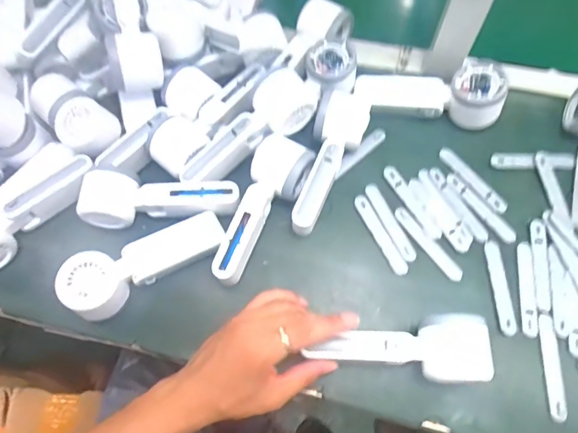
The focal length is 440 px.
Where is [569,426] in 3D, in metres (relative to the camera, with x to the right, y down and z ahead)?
(0.252, 0.189, 0.406)

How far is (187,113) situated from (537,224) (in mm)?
407

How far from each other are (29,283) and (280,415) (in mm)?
708

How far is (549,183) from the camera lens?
0.496 meters

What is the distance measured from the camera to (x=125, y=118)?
1.657 ft

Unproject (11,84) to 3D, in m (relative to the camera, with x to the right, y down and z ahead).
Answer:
(-0.302, -0.144, 0.468)

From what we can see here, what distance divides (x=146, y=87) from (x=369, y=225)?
0.290 m

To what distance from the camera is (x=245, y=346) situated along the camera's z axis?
37.0 cm

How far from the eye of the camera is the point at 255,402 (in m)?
0.381

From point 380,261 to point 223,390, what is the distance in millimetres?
204

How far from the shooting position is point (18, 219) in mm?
444

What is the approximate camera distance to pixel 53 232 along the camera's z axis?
48.1cm

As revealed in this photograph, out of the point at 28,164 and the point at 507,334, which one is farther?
the point at 28,164

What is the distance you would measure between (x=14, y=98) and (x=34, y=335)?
0.852m

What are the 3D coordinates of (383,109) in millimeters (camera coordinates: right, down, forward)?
(110, -125, 521)

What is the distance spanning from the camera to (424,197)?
0.495m

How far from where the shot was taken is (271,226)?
1.550ft

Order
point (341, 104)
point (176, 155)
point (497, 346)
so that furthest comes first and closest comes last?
1. point (341, 104)
2. point (176, 155)
3. point (497, 346)

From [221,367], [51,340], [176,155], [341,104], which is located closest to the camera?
[221,367]

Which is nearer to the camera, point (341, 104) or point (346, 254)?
point (346, 254)

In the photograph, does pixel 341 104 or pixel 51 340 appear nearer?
pixel 341 104

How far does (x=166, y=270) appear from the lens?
44.6 cm

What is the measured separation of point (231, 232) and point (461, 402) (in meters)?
0.266
